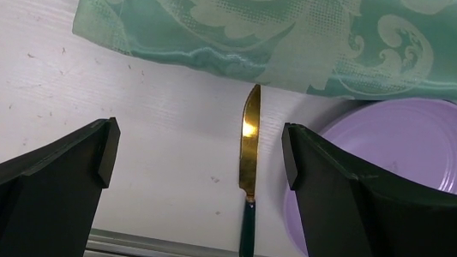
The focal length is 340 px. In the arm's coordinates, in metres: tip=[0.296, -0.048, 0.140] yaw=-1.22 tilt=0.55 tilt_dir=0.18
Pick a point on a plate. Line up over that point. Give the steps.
Plate: at (404, 152)
Where the gripper would land: (189, 64)
Offset right in the image ≈ 0.203 m
Offset up in the image ≈ -0.095 m
Image right, in the arm's axes = (cos(yaw), sin(yaw)) = (cos(-1.22), sin(-1.22)) = (0.344, -0.939)
Image up, in the arm's axes = (-sin(yaw), cos(yaw)) = (0.939, 0.344)
Move = offset right · image right + offset up · image up = 0.203 · (0.344, -0.939) + (-0.095) · (0.939, 0.344) = (-0.019, -0.223) m
Goal = tip + move = (0.296, -0.048) + (-0.019, -0.223) = (0.277, -0.271) m
Distance to move = √((-0.019)² + (-0.223)²) = 0.224 m
Lined up before moving (within 0.02 m)? 0.224 ≥ 0.02, so no
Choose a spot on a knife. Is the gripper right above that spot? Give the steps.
Knife: at (249, 165)
Where the gripper would land: (189, 64)
Offset right in the image ≈ 0.055 m
Offset up in the image ≈ -0.103 m
Image right, in the arm's axes = (cos(yaw), sin(yaw)) = (cos(-1.22), sin(-1.22)) = (0.344, -0.939)
Image up, in the arm's axes = (-sin(yaw), cos(yaw)) = (0.939, 0.344)
Move = offset right · image right + offset up · image up = 0.055 · (0.344, -0.939) + (-0.103) · (0.939, 0.344) = (-0.078, -0.087) m
Goal = tip + move = (0.296, -0.048) + (-0.078, -0.087) = (0.218, -0.135) m
Distance to move = √((-0.078)² + (-0.087)²) = 0.117 m
Lined up (within 0.02 m)? 0.117 ≥ 0.02, so no
